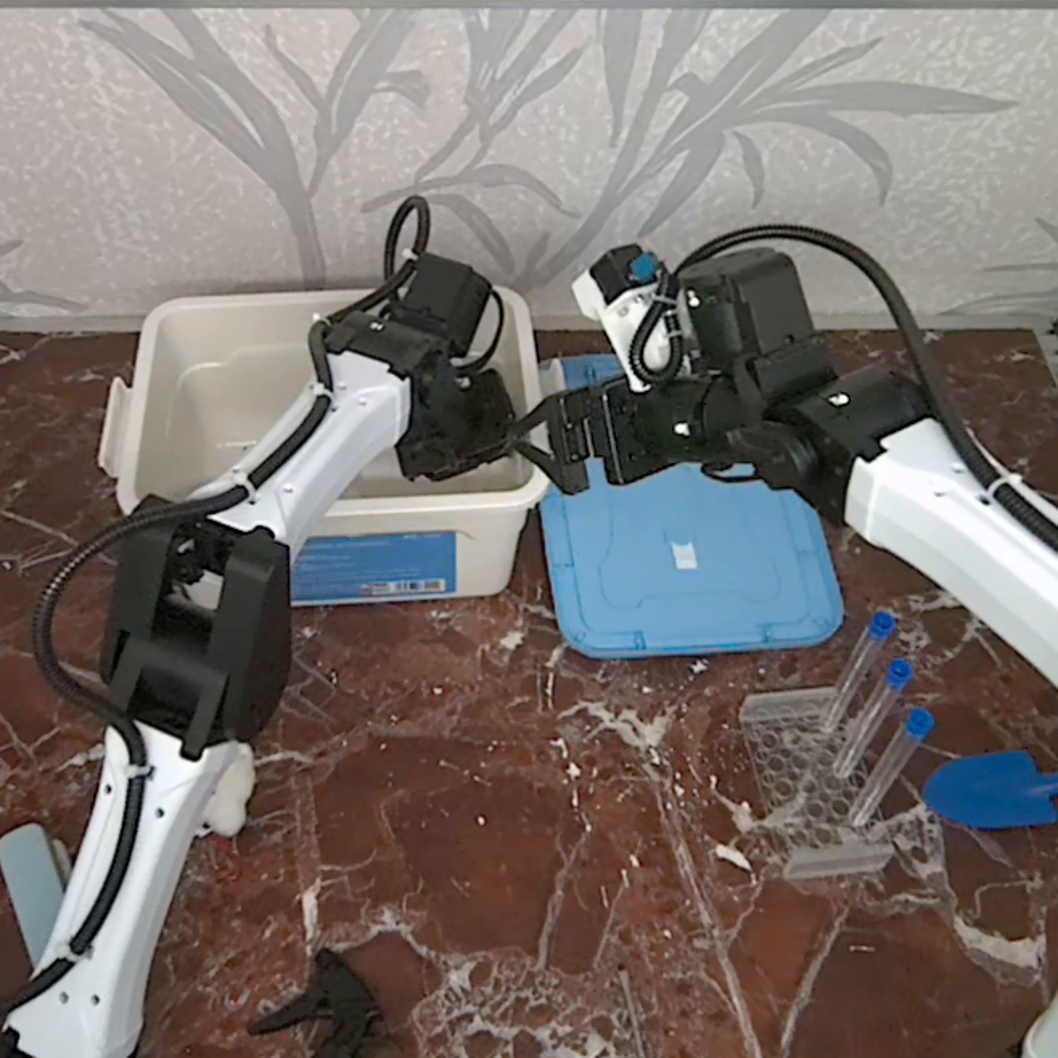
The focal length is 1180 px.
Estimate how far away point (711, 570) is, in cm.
104.6
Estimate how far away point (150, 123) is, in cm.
109.5
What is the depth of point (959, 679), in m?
0.983
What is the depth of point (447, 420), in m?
0.909
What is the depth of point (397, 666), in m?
0.987
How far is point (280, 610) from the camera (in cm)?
65.0
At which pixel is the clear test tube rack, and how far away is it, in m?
(799, 798), 0.915 m
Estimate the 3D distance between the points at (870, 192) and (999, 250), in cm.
16.8
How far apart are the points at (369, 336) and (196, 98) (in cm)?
39.7
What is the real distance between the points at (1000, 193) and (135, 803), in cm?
98.1
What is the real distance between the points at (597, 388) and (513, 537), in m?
0.244
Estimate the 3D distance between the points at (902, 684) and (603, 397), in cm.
29.6
